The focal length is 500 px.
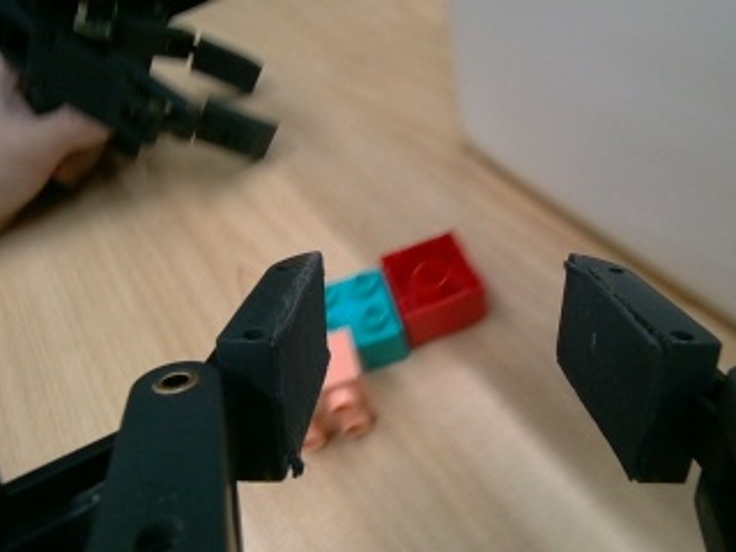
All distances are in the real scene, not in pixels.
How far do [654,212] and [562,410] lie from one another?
7.4cm

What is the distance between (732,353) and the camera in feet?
0.53

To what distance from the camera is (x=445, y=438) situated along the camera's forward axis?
0.17m

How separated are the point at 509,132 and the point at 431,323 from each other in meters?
0.09

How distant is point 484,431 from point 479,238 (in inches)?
3.47

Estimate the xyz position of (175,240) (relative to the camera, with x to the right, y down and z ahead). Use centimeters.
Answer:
(-9.7, -1.8, 26.1)

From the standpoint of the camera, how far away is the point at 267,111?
0.33m

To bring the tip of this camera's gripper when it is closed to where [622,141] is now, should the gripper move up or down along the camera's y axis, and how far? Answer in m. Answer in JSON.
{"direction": "up", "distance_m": 0.051}

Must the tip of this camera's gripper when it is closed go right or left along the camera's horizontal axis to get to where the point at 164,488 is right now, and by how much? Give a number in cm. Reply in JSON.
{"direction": "left", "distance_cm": 3.8}

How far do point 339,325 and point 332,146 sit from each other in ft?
0.46

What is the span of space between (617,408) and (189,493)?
0.07m

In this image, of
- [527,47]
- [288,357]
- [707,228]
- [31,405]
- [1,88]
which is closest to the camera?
[288,357]

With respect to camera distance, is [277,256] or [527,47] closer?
[527,47]

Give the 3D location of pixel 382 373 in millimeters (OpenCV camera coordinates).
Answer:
(6, 36, 187)

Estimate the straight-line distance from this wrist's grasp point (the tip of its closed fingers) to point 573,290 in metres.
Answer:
0.03

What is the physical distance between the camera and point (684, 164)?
0.14m

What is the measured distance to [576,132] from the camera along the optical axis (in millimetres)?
174

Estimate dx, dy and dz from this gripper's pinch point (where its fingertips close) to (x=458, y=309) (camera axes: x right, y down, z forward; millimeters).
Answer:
(16, 6, 68)

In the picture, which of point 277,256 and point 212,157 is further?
point 212,157

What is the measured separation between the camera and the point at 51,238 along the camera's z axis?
284 mm

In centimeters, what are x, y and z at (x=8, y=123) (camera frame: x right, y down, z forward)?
(-17.7, -7.6, 25.8)

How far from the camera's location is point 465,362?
18.2 centimetres

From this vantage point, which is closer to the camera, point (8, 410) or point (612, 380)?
point (612, 380)

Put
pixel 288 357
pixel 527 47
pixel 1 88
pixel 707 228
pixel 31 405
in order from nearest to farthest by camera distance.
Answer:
pixel 288 357 < pixel 707 228 < pixel 527 47 < pixel 31 405 < pixel 1 88

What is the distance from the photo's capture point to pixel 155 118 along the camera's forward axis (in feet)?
0.78

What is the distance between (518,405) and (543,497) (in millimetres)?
30

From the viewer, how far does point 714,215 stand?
14.2 cm
